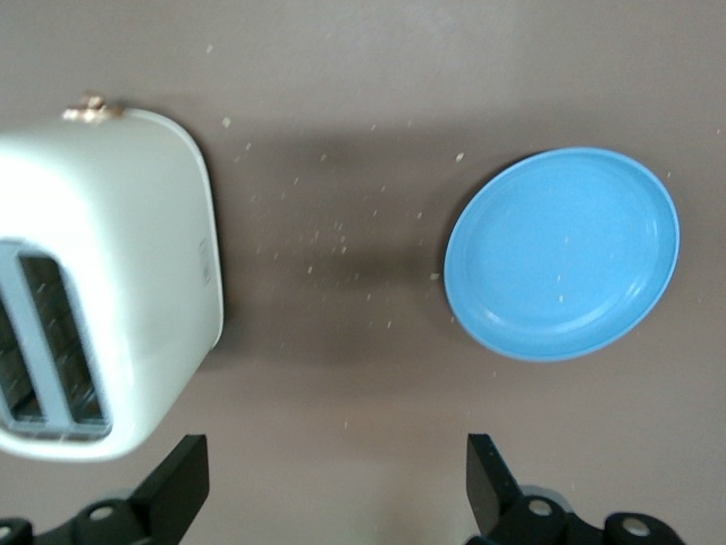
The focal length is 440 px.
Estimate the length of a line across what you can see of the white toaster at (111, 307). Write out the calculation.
Physical span ≈ 25.4 cm
Edge pixels: (111, 108), (111, 457)
Apparent span = 457 − 108 = 349 px
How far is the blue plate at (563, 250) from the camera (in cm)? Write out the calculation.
Physical span ≈ 19.7 cm
Edge pixels: (453, 308), (670, 200)
Apparent span = √((670 − 453)² + (308 − 200)²) = 242 px
Depth = focal length × physical span ÷ apparent span = 440 × 19.7 ÷ 242 = 35.8 cm
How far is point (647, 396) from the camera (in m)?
0.47
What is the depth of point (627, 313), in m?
0.41
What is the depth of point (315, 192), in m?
0.39
